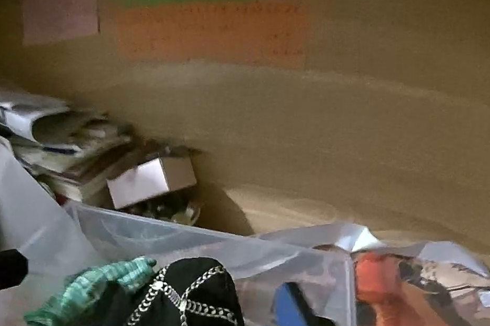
1. Tell me if the small box at (158, 176) would slide into a 5.6 centimetres opening without touching the sides. Reply YES or NO.
YES
2. Report the longest visible dimension of the small box at (158, 176). Give it in centimeters.
Around 9.6 centimetres long.
